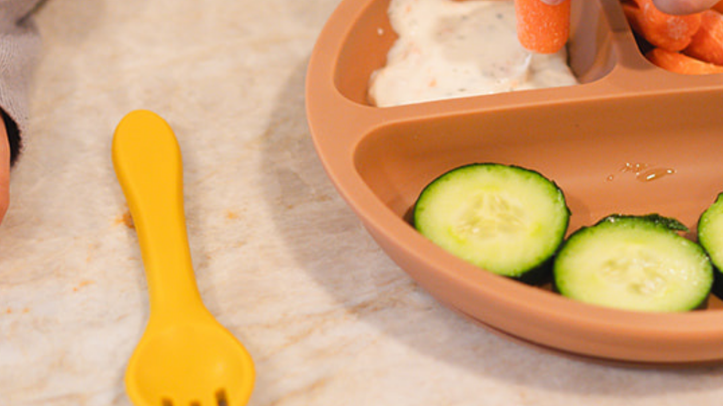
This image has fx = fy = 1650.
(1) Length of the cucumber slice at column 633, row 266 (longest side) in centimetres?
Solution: approximately 4 centimetres
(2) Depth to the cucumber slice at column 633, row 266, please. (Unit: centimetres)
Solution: approximately 45 centimetres
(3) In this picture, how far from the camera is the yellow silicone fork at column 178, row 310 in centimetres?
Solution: approximately 46 centimetres
